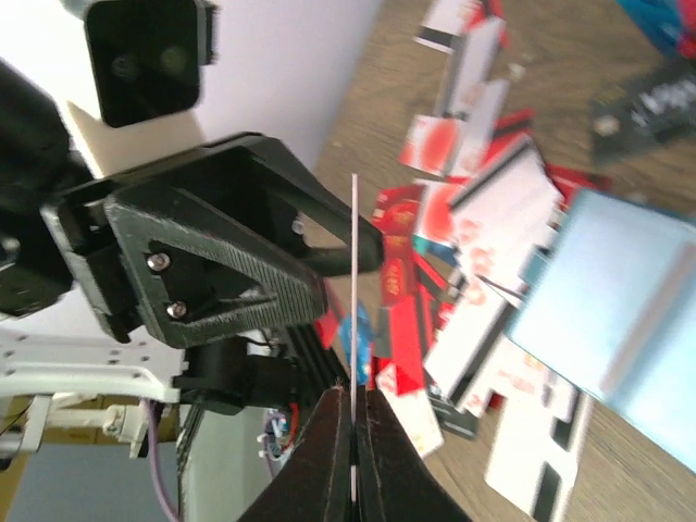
Is pixel (561, 157) less than 50 cm away from where the picture was taken?
Yep
distance camera pixel (628, 413)
(in centimetres) Tell me briefly.
The camera is separated from pixel (628, 413) by 20.5 cm.
Checking: how far is pixel (115, 95) from pixel (132, 505), in centimetres? Tell me briefly.
In the real scene, pixel (115, 95) and pixel (132, 505) are separated by 376.4 cm, point to point.
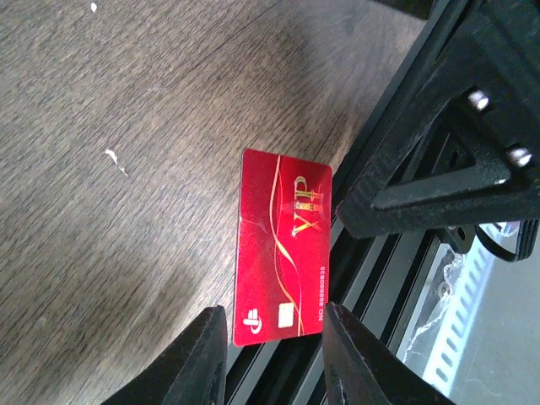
Is pixel (441, 102) less than 6.2 cm away from where the picture was taken?
Nope
distance camera pixel (321, 36)
(in centimetres) Tell me briefly.
The camera is separated from pixel (321, 36) by 17.6 cm.
Checking: how far is pixel (248, 279) from pixel (257, 175), in centimetres? Tell me briefly.
In the real scene, pixel (248, 279) and pixel (257, 175) are separated by 4.7 cm, point to point.
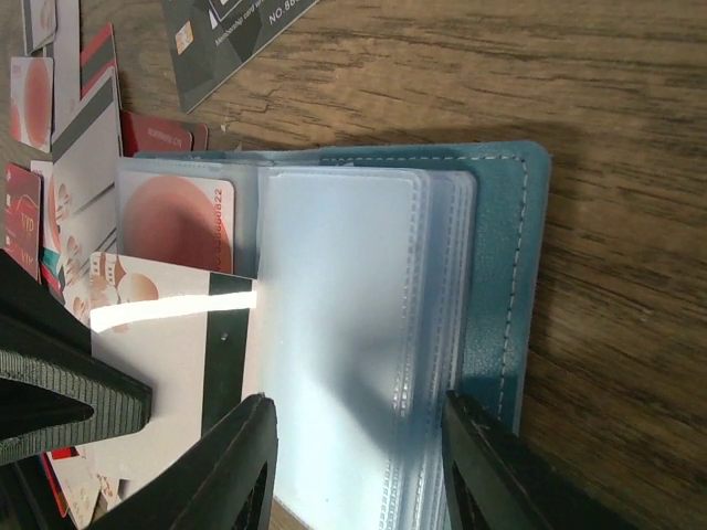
Is pixel (434, 297) less than 5.7 cm away from where the picture was taken?
Nope
distance camera pixel (59, 346)
(in centimetres) Tell me briefly.
The camera is separated from pixel (59, 346) by 13.0 cm.
Checking: how far is pixel (434, 297) from pixel (49, 85), in centimetres? Tell me briefly.
In the real scene, pixel (434, 297) and pixel (49, 85) are separated by 27.5 cm, point to point.
